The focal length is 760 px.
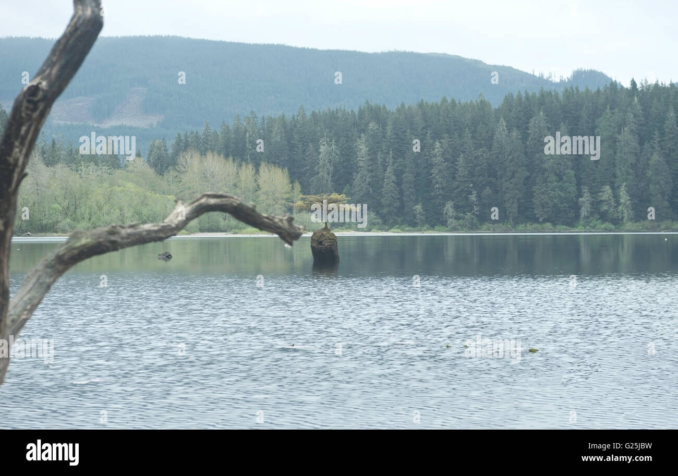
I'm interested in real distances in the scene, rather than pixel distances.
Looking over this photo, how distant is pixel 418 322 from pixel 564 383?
48.1ft

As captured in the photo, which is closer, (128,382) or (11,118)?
(11,118)

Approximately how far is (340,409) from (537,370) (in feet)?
28.4

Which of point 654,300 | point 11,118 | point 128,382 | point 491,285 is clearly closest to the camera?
point 11,118

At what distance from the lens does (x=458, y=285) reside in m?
57.4

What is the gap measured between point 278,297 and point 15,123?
42426mm

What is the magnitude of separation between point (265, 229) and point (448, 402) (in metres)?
13.2

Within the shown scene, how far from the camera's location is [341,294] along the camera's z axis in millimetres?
51156

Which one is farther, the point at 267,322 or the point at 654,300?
the point at 654,300

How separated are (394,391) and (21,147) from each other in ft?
54.8

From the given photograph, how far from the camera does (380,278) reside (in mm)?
62562

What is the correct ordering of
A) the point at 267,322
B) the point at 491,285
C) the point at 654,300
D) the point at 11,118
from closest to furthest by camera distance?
the point at 11,118 → the point at 267,322 → the point at 654,300 → the point at 491,285

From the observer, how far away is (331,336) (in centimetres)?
3394

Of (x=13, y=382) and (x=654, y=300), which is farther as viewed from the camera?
(x=654, y=300)

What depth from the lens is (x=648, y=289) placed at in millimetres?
53312

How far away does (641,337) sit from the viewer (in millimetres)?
32875

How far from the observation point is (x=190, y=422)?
64.0 feet

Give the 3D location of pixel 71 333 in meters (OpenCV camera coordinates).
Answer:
(-12.39, 4.44, 35.09)

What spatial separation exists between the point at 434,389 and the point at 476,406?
7.59 ft

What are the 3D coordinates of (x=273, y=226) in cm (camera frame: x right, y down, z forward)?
(-84, -15, 971)

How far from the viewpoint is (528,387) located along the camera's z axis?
76.8ft

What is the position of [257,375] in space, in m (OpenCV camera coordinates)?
(-2.75, 4.61, 25.52)

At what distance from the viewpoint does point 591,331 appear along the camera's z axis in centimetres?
3484
